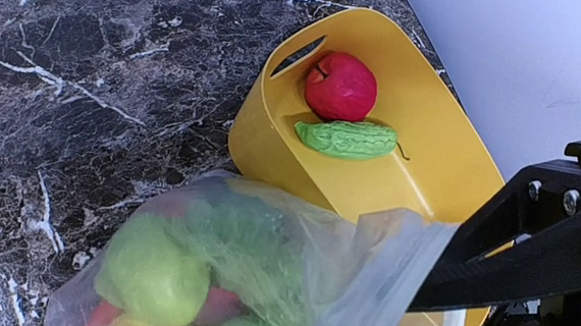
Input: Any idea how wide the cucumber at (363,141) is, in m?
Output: around 0.039 m
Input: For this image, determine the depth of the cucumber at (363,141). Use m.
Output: around 0.372 m
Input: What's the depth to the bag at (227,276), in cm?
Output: around 19.6 cm
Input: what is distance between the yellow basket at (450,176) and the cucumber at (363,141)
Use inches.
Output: around 5.1 in
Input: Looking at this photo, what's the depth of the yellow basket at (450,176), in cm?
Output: around 41.3 cm
